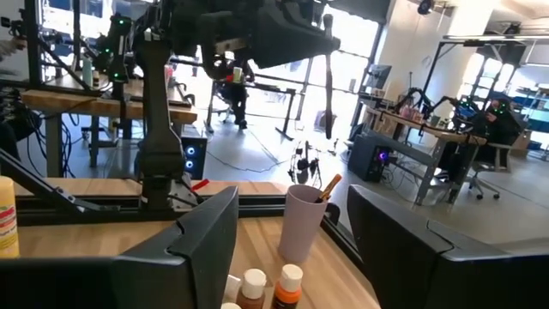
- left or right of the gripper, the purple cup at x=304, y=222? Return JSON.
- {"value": "right"}
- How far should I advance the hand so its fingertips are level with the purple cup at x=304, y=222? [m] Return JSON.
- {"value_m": 0.326}
